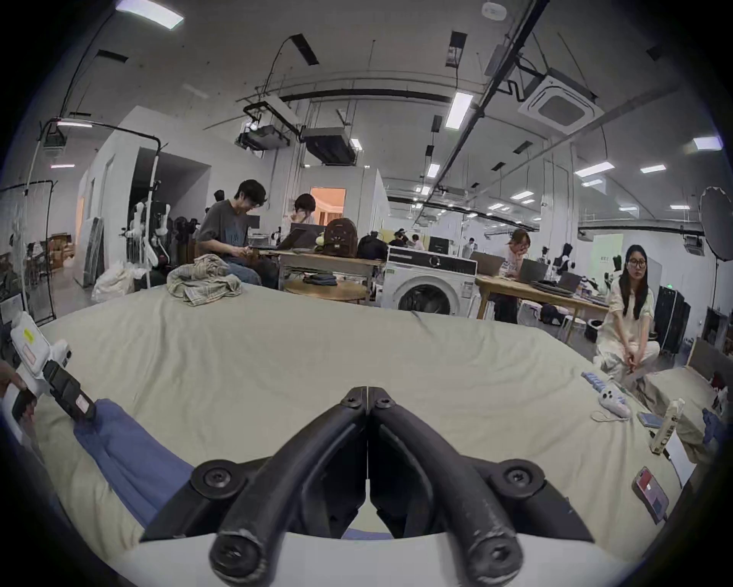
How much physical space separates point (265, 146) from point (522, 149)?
801.6 centimetres

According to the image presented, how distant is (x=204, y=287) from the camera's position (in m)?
0.673

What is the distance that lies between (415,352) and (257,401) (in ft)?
1.327

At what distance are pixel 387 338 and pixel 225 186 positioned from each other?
5438 mm

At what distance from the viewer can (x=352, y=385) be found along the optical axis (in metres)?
0.399

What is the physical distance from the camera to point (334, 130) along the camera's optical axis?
410.3 cm

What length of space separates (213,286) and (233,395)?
57.0 centimetres

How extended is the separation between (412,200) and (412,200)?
7.9 centimetres

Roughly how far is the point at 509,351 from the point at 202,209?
5.442m

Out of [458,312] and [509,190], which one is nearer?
[458,312]

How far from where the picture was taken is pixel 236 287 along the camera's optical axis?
801 millimetres

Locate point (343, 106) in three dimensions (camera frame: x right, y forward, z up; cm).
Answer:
(-66.2, 466.0, 531.6)

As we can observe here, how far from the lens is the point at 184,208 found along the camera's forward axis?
3658 millimetres

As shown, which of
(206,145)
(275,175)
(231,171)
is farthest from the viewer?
(275,175)

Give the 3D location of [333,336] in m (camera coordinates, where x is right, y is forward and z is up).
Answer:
(-0.091, 0.598, -0.120)

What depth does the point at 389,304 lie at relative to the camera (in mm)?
1333

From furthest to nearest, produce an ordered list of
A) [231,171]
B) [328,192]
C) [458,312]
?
[328,192] → [231,171] → [458,312]

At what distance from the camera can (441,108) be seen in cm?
423.5

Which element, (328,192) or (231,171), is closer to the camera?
(231,171)

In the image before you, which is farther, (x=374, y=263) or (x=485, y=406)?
(x=374, y=263)

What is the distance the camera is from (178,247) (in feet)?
10.827

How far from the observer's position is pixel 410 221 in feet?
24.815

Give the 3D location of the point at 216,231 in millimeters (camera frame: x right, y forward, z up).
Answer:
(-1052, 1249, 437)
